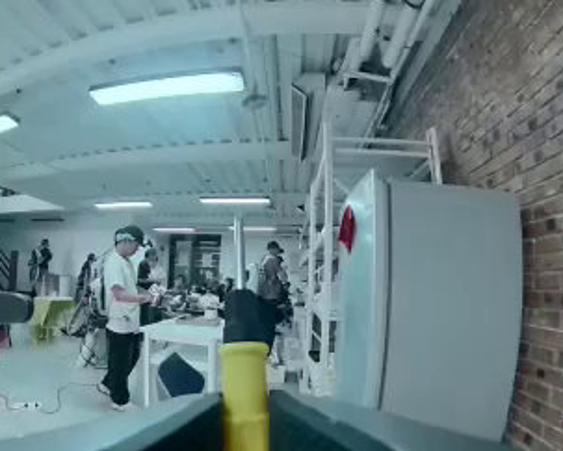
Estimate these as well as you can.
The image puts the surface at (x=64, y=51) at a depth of 160 cm.
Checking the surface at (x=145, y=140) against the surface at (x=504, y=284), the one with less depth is the surface at (x=504, y=284).
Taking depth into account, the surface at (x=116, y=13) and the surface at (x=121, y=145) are 206 cm apart.
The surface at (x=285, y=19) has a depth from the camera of 157 cm.
